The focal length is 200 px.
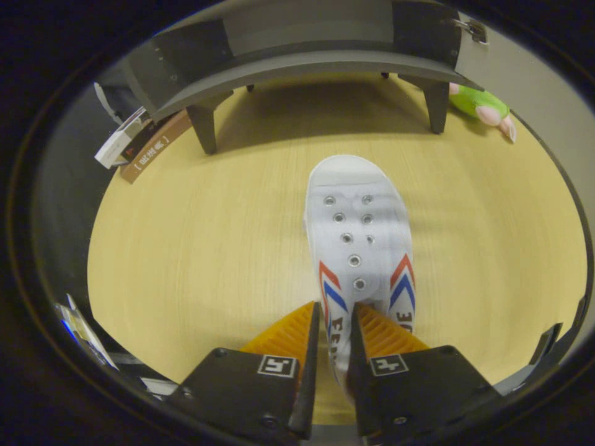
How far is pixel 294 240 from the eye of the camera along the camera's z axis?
18.2cm

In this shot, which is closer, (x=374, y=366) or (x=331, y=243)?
(x=374, y=366)

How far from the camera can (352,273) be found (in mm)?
129

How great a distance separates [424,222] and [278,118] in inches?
10.67

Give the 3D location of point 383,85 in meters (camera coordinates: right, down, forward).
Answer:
(0.164, -0.338, 0.289)

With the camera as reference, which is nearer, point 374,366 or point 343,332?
point 374,366

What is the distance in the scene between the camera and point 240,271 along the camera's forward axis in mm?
180

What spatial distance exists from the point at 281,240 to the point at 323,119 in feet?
0.689

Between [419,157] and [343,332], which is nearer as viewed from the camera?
[343,332]

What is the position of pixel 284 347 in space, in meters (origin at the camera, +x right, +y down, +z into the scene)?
(-0.011, 0.078, 0.090)

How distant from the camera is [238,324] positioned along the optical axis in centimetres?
15.8

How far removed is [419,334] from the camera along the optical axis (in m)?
0.121

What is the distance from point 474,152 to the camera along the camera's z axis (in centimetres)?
18.4

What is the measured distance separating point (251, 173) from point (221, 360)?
0.216 m

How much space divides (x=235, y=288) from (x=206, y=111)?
0.816 ft

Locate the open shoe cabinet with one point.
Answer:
[297, 68]

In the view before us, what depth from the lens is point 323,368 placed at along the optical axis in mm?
122

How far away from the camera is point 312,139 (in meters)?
0.236
